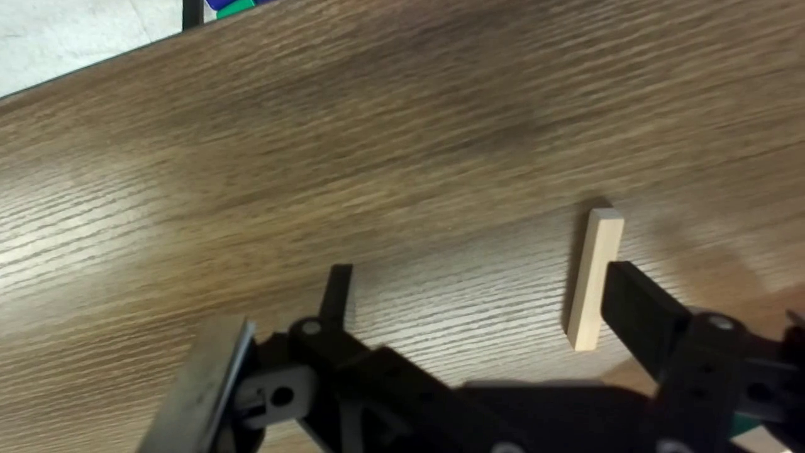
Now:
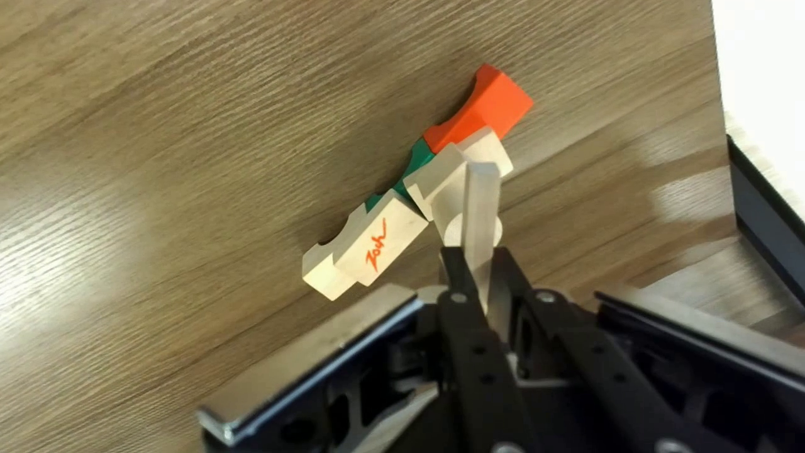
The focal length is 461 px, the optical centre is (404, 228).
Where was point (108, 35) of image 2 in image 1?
[491, 177]
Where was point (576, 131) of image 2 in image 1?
out of view
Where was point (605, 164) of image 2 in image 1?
out of view
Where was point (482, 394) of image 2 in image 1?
on the gripper
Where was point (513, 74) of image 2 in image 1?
out of view
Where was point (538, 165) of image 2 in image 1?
out of view
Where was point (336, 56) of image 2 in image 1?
[741, 247]
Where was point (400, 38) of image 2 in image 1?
out of view
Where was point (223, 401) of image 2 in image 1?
on the gripper
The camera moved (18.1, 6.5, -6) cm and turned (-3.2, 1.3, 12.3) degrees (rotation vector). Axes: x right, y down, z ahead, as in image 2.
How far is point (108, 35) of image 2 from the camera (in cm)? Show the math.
Same point in image 1: (491, 177)
Lens distortion: small
Corrected for the turn = (491, 177) rotated by (3.2, -1.3, -12.3) degrees = (465, 135)
Shift in x = 465 - 108 = 357 px
Pixels from centre = 465 - 404 = 61 px
Depth = (focal length × move right - pixels from centre × move ahead) / shift = (461 × 18.1 - 61 × (-6)) / 357 = (8344.1 - (-366)) / 357 = 8710.1 / 357 = 24.4 cm
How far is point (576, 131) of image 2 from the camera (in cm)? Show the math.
Same point in image 1: out of view, so can't triangulate
Depth ≈ 31.6 cm
